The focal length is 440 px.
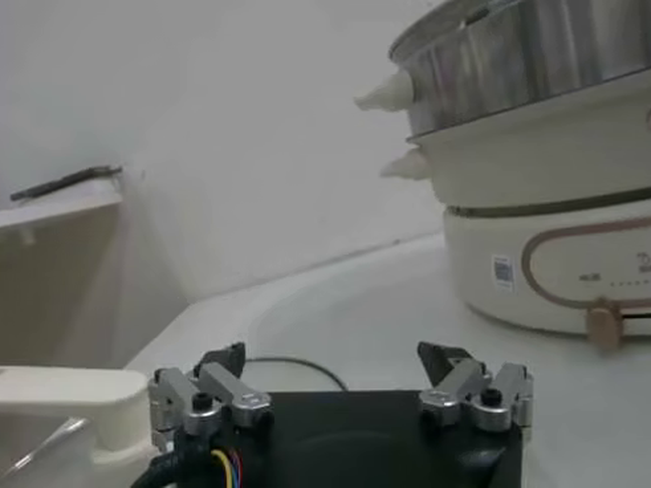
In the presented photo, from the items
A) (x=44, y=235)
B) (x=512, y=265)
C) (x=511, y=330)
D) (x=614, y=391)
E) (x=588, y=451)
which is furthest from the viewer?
(x=44, y=235)

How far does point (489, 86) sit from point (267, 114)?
1.501 feet

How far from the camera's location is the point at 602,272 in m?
0.247

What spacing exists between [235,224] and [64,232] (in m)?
0.305

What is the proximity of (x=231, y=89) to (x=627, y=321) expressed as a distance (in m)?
0.589

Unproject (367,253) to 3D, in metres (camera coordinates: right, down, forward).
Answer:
(0.065, 0.016, 0.688)

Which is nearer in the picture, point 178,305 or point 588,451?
point 588,451

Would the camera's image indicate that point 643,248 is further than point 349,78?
No

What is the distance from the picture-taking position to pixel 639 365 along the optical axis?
24.5 cm

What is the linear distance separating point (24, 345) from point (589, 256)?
2.966ft

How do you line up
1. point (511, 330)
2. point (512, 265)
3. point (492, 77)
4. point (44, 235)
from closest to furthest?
point (492, 77)
point (512, 265)
point (511, 330)
point (44, 235)

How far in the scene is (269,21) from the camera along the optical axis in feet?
2.087

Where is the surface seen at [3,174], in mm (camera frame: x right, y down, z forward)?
(-552, -119, 720)

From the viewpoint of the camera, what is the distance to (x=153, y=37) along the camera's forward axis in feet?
2.146

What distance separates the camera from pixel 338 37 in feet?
2.080

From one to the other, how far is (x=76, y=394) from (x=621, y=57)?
0.349m

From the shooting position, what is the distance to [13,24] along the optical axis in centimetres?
66.8

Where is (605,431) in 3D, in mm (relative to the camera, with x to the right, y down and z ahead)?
(132, 89, 208)

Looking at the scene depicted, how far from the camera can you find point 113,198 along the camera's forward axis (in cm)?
68.3

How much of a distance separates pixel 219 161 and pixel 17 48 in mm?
371

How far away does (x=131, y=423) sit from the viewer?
258mm

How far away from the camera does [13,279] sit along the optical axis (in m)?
0.756
